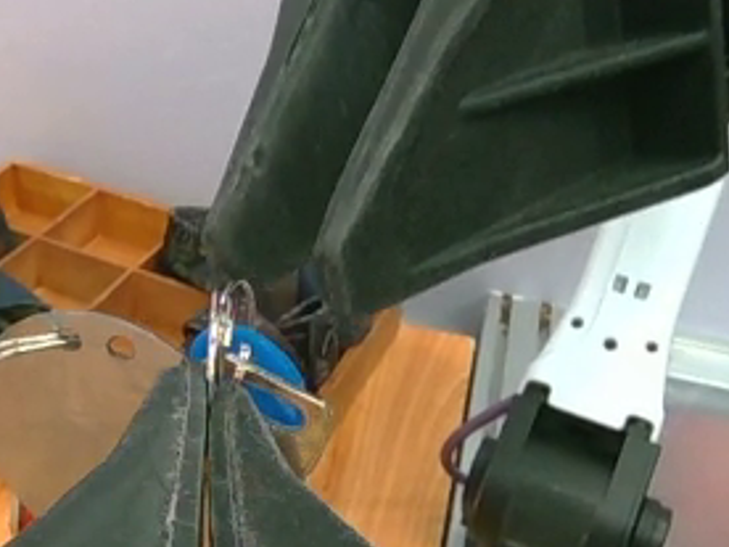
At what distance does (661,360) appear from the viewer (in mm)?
490

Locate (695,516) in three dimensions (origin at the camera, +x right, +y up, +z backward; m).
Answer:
(0.201, -0.150, -0.668)

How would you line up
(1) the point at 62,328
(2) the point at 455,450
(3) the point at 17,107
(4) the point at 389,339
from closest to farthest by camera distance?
(1) the point at 62,328, (2) the point at 455,450, (4) the point at 389,339, (3) the point at 17,107

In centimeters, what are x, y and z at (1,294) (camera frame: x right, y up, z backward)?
(-23.0, -1.3, -63.2)

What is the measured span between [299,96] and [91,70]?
66.5cm

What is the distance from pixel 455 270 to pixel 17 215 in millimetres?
737

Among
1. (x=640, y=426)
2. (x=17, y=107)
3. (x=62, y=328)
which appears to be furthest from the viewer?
(x=17, y=107)

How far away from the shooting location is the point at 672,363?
0.792 m

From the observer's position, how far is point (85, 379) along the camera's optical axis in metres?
0.152

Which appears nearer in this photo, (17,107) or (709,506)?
(709,506)

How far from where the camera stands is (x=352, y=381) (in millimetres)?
689

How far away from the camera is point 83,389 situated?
15.3 centimetres

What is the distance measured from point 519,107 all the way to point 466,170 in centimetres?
1.5

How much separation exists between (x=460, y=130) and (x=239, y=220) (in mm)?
36

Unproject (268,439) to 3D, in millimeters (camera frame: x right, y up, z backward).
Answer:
(-11, -19, -117)

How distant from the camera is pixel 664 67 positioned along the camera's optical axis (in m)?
0.177

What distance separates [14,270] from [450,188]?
614 millimetres

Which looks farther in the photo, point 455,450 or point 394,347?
point 394,347

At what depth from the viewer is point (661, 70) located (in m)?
0.177

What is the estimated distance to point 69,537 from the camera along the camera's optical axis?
8.5 centimetres

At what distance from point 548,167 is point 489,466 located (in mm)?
327

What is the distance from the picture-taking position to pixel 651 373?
488mm
